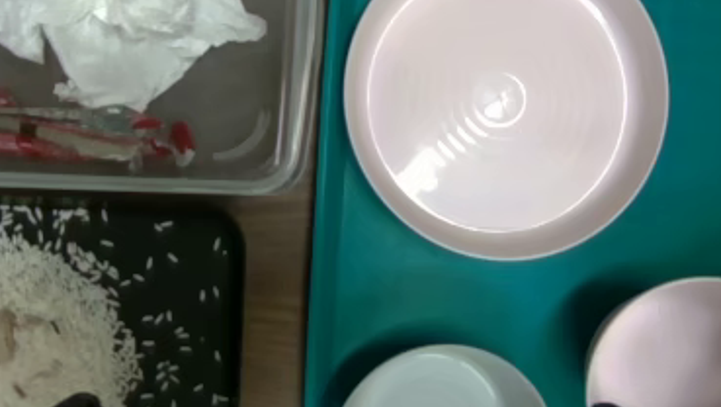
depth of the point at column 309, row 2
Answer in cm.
26.7 centimetres.
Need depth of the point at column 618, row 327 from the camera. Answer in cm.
36.4 centimetres.
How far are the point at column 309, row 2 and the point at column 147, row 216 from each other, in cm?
16.6 centimetres.
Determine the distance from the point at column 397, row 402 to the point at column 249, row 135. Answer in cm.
17.8 centimetres.
